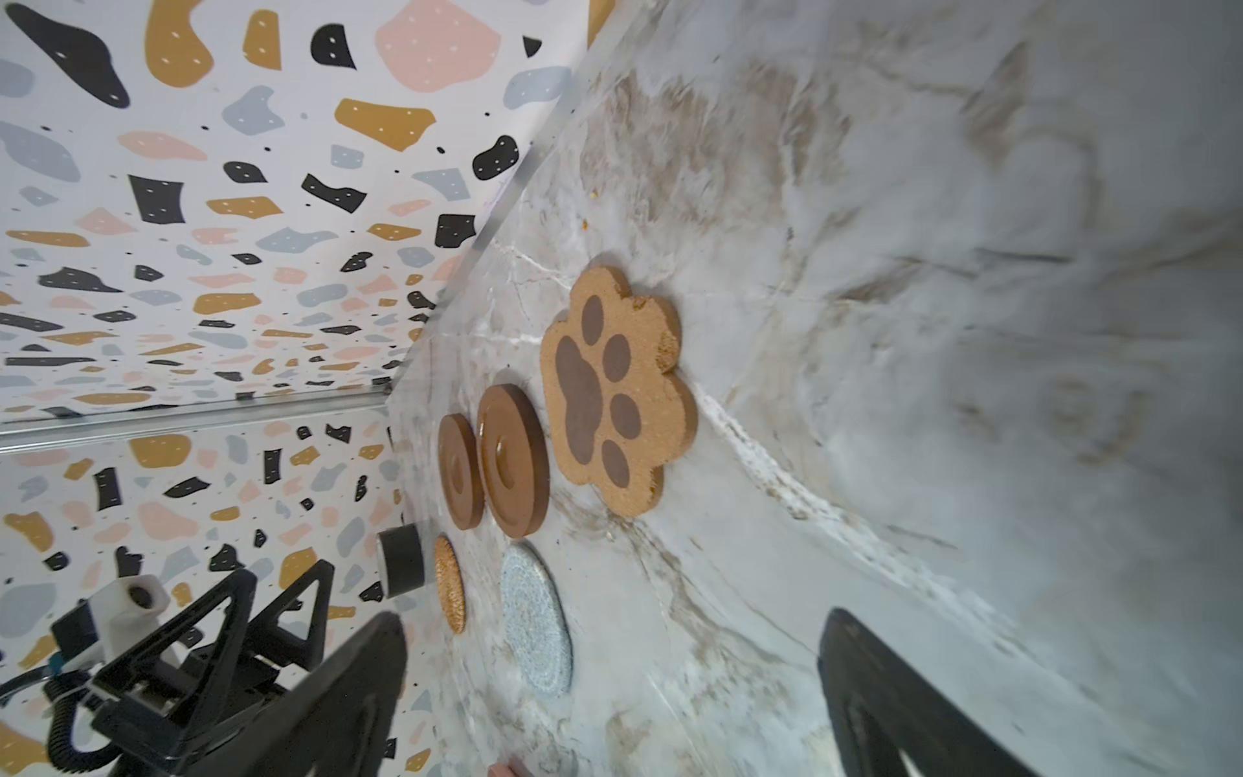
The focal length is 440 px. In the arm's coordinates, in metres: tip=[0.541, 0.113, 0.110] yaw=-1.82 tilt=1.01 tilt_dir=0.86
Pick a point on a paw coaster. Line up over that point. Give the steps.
Paw coaster: pixel (623, 416)
Going straight down, the gripper lands at: (818, 535)
Offset right in the picture: about -0.093 m
Offset up in the picture: about 0.027 m
Picture right, in the arm's axes = (cos(yaw), sin(yaw)) = (cos(-1.82), sin(-1.82)) = (-0.247, -0.969)
Picture up, in the arm's axes = (-sin(yaw), cos(yaw)) = (0.969, -0.247)
Move = offset right * picture right + offset up * picture up = -0.093 * (-0.247, -0.969) + 0.027 * (0.969, -0.247) = (0.049, 0.083) m
Target = tip + move = (0.541, 0.113) + (0.049, 0.083) = (0.590, 0.196) m
Distance to move = sqrt(0.049^2 + 0.083^2) = 0.096 m
Lined up already (within 0.02 m)? 0.096 >= 0.02, so no
